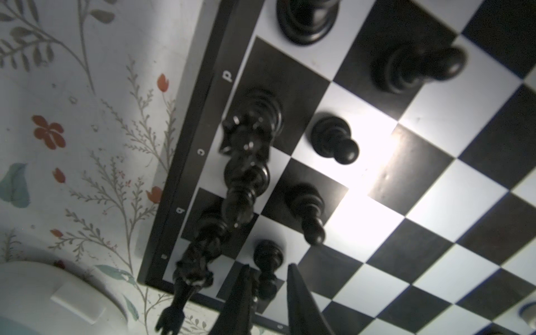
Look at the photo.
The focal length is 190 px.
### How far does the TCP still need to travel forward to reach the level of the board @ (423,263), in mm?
7 mm forward.

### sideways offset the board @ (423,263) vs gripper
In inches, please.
3.3 in right.

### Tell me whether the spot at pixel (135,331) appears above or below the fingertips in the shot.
The spot at pixel (135,331) appears below the fingertips in the shot.

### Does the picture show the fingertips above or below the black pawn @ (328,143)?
In the picture, the fingertips are below the black pawn @ (328,143).

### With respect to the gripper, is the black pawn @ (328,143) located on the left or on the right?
Right for the black pawn @ (328,143).

